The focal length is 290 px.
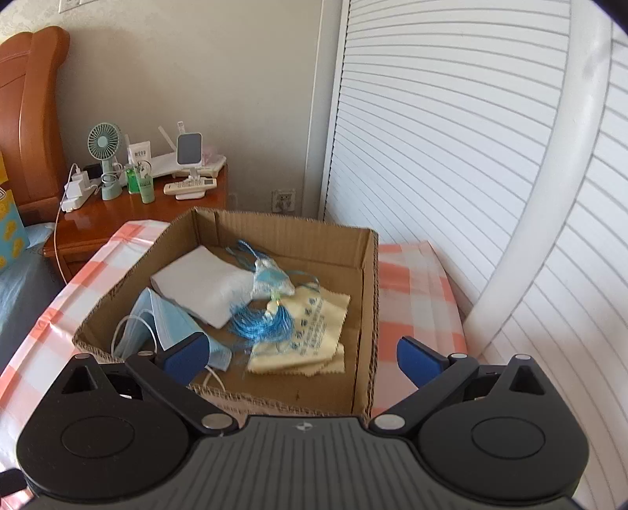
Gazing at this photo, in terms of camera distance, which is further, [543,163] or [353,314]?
[353,314]

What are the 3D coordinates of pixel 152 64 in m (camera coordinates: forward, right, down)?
(0.627, -0.455, -0.615)

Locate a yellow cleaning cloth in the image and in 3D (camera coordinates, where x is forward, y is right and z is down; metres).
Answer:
(314, 333), at (0.288, 0.010, 0.064)

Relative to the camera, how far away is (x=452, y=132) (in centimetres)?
37.2

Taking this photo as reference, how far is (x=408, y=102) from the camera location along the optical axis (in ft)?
1.531

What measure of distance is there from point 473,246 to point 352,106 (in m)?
0.537

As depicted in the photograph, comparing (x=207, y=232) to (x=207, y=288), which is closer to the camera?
(x=207, y=288)

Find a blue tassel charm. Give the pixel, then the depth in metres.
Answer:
(267, 309), 0.305 metres

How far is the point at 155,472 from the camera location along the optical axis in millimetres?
38

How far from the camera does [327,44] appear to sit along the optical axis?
69.9 cm

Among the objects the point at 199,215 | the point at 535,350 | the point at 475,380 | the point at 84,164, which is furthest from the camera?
the point at 84,164

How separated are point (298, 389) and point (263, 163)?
2.794ft

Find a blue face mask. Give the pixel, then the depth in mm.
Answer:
[168,317], 259 mm

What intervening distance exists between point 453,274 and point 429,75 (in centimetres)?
34.2

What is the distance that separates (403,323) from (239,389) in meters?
0.206

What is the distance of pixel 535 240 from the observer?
0.749ft

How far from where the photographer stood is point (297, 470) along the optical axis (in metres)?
0.043

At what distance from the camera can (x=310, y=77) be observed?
0.780 meters

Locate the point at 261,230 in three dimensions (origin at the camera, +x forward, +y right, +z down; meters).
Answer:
(0.386, -0.056, -0.052)

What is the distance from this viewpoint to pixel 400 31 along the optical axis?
0.417 m
